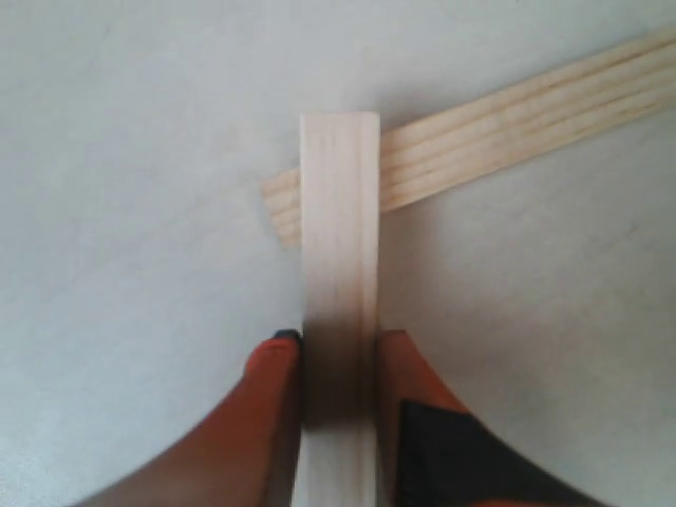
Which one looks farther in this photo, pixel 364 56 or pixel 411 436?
pixel 364 56

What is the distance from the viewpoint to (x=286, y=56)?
0.453ft

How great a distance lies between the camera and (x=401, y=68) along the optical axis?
136 mm

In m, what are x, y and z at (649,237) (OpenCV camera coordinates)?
(0.077, 0.002, 0.130)

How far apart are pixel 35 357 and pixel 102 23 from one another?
90 millimetres

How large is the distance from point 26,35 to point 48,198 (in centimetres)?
4.5

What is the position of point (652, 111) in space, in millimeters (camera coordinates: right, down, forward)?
(78, -29, 130)

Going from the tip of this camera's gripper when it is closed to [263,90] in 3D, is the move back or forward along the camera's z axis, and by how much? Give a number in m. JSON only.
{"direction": "forward", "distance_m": 0.018}

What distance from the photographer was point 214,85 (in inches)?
5.46

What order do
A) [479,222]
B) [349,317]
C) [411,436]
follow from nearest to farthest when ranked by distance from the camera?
[411,436], [349,317], [479,222]

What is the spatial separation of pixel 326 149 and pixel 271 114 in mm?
34

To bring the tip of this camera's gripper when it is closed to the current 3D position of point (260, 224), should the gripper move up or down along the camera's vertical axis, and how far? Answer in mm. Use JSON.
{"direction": "up", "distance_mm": 33}

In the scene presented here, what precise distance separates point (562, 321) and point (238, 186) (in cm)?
8.9

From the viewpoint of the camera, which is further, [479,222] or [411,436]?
[479,222]

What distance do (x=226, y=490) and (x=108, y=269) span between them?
0.304 feet

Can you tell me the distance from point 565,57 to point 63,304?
144 millimetres

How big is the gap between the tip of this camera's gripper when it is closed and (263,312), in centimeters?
2.7

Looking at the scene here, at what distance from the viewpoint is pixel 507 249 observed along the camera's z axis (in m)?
0.131

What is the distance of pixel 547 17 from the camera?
134mm

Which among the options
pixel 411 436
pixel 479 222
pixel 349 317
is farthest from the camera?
pixel 479 222

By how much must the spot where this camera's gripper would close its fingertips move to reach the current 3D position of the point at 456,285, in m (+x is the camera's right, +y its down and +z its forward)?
(0.029, -0.018, 0.012)

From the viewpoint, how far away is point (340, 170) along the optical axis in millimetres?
110

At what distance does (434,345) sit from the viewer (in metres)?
0.131

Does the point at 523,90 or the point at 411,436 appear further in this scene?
the point at 523,90

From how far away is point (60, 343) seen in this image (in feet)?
0.449

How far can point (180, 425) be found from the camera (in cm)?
13.4

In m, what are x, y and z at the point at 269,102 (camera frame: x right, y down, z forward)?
(-0.018, -0.034, 0.138)
